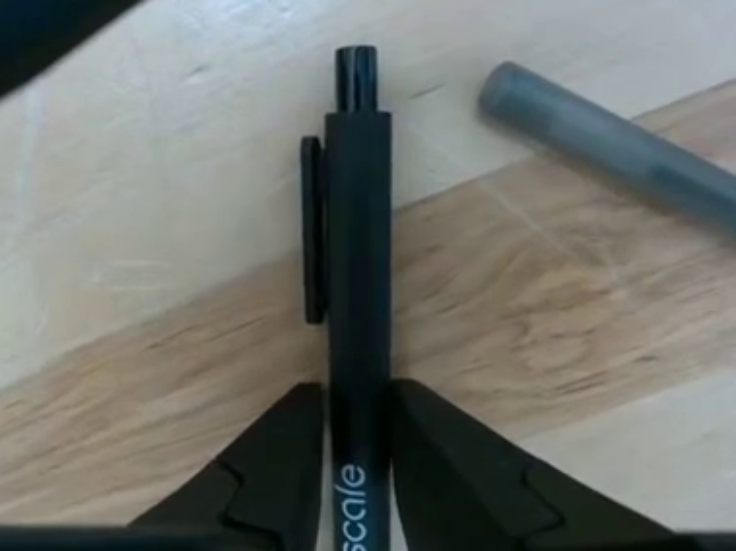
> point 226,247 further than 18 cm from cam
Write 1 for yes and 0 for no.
0
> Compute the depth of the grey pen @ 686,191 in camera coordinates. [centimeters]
10.5
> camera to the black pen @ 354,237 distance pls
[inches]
3.8
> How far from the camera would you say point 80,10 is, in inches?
3.7
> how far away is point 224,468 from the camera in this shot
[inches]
2.8
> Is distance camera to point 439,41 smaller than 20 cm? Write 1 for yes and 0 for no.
1
